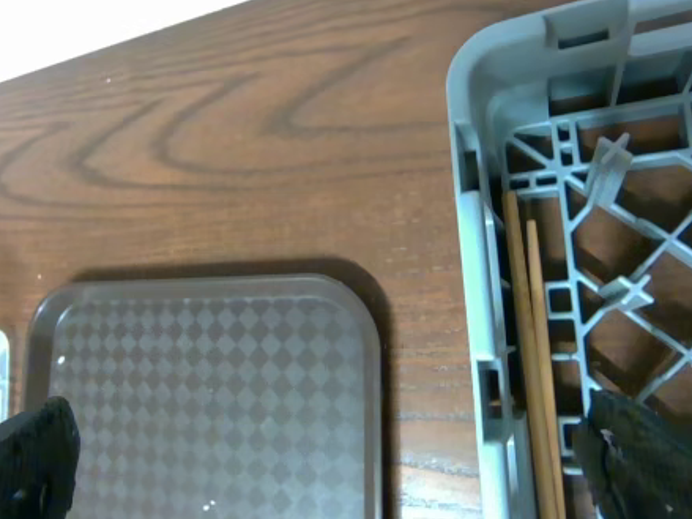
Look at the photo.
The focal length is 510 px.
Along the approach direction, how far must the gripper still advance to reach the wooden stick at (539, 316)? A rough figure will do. approx. 15 cm
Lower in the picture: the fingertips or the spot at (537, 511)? the spot at (537, 511)
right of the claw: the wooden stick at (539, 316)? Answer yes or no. yes
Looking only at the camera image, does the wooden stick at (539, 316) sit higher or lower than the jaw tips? higher
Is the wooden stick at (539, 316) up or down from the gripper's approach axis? down
